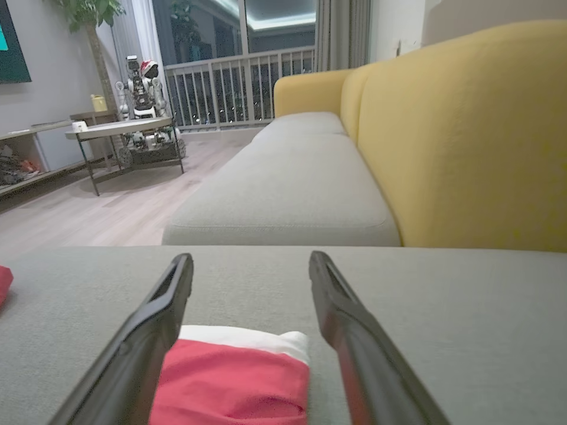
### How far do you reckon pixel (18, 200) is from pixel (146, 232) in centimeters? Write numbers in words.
one hundred fifty-one centimetres

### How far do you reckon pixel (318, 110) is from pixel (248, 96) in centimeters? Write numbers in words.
one hundred twenty-nine centimetres

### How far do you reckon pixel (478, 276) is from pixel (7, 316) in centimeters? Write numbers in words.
sixty centimetres

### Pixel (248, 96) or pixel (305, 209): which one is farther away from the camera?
pixel (248, 96)

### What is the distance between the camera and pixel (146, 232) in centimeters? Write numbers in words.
one hundred thirty-four centimetres

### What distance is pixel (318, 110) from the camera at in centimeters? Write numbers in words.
two hundred forty-three centimetres

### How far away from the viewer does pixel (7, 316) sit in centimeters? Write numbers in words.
thirty-three centimetres

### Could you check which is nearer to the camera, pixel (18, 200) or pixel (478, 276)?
pixel (478, 276)

